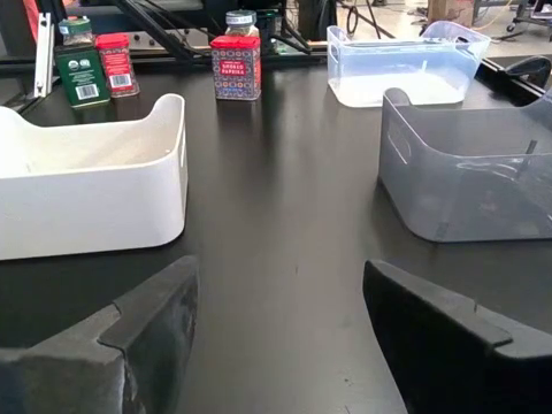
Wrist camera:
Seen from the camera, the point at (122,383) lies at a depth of 2.3 inches.
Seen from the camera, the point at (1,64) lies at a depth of 26.4 inches.
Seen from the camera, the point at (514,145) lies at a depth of 15.4 inches.
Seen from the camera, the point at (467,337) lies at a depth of 2.5 inches.
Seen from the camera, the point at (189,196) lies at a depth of 14.1 inches.
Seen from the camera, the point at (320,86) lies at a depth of 24.0 inches.
